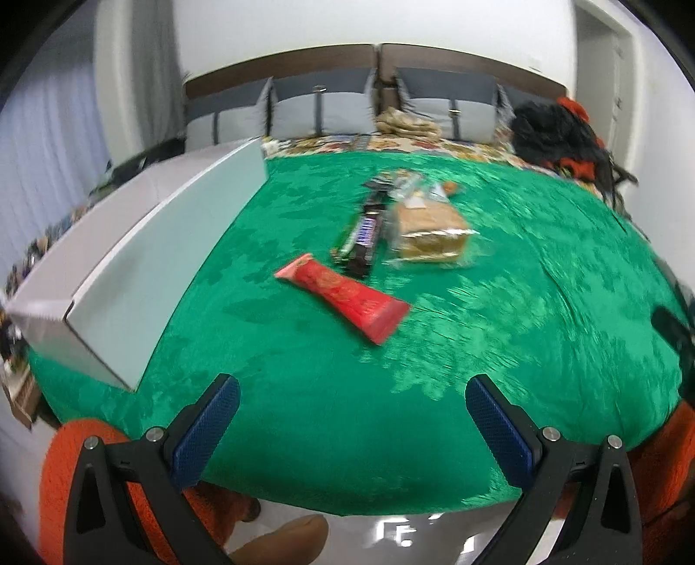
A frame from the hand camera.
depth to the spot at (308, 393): 19 cm.
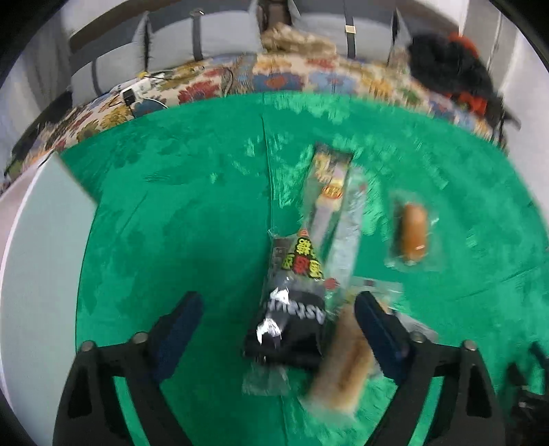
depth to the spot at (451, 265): 16 cm.
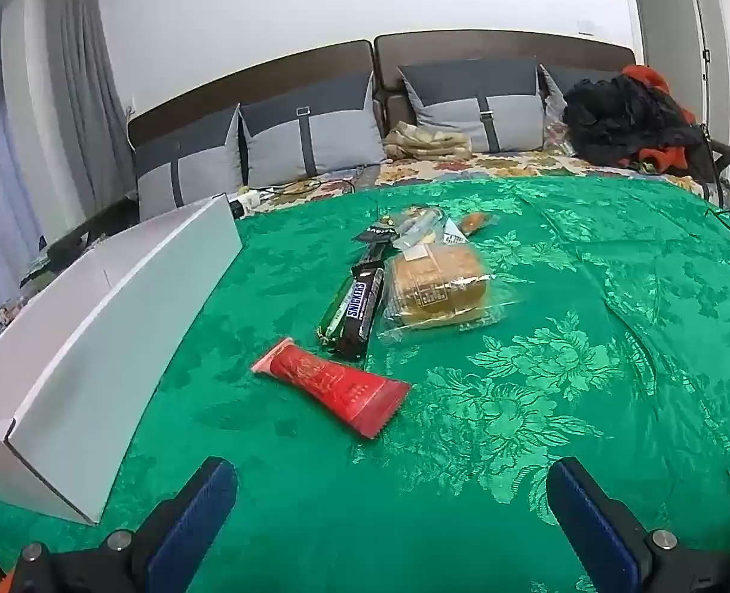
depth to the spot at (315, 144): 137 cm.
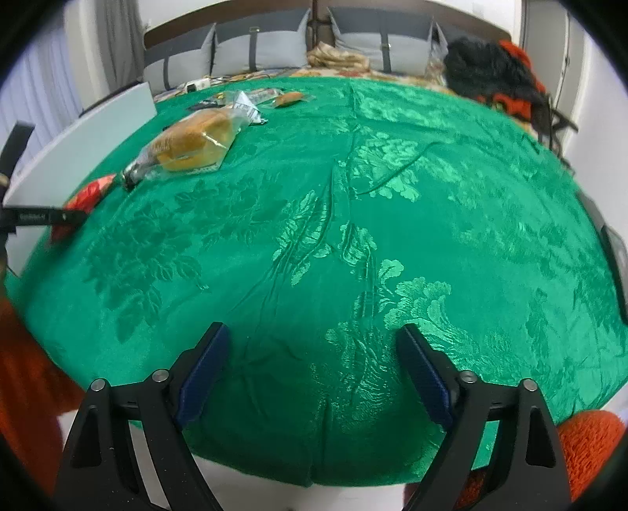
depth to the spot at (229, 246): 16 cm.
